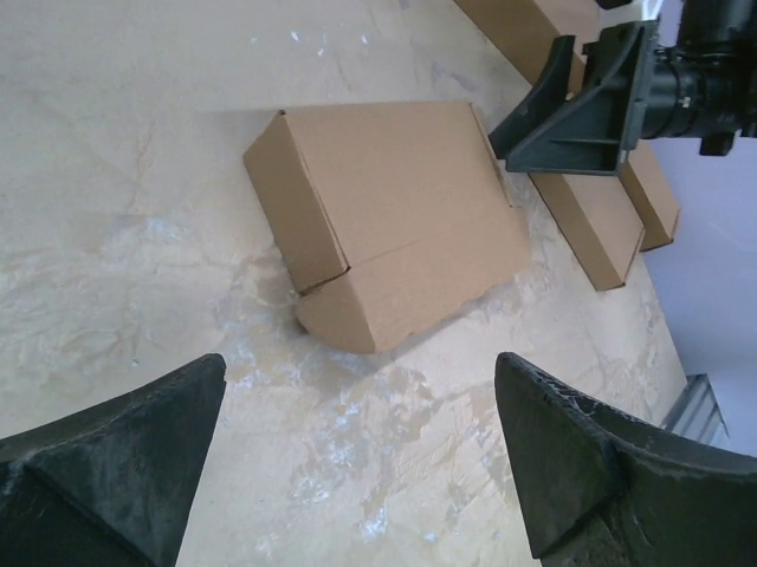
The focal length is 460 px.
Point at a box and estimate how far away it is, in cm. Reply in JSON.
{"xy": [390, 217], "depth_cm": 27.6}
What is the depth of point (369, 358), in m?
0.308
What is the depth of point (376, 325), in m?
0.250
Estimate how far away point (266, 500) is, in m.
0.243
